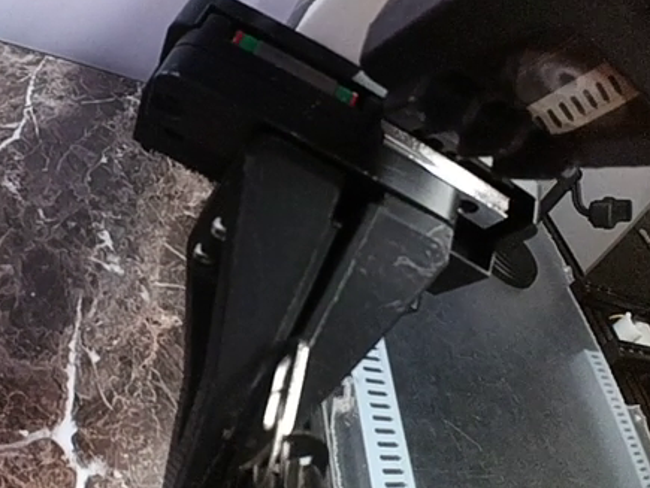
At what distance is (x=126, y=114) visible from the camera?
481 millimetres

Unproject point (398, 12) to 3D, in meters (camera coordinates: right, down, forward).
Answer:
(0.010, -0.029, 0.059)

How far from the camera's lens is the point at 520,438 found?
428 mm

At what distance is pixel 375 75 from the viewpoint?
2.76 inches

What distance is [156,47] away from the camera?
0.579 m

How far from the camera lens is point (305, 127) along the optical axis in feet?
0.321

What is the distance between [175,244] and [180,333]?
0.283ft

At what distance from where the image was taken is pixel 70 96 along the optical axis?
1.502 ft

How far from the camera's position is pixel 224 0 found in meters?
0.100

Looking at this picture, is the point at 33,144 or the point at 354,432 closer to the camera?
the point at 354,432

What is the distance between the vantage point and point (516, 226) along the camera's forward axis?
12.6cm

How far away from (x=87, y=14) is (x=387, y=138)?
0.576 meters

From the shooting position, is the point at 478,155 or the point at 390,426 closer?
the point at 478,155

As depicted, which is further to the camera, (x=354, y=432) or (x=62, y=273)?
(x=354, y=432)

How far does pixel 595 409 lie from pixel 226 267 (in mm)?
570

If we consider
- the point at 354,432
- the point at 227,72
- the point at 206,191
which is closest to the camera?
the point at 227,72

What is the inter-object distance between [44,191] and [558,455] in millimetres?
514

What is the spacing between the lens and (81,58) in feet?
1.860

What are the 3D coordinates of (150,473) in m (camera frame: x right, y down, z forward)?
(-0.097, 0.133, 0.262)

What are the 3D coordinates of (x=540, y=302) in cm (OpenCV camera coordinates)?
(27.7, 7.6, 62.0)

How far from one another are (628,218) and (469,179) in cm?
52.9

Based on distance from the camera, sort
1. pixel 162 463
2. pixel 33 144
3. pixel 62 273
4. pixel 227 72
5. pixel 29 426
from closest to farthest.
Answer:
pixel 227 72, pixel 29 426, pixel 162 463, pixel 62 273, pixel 33 144

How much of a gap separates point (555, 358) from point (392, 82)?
56.3cm
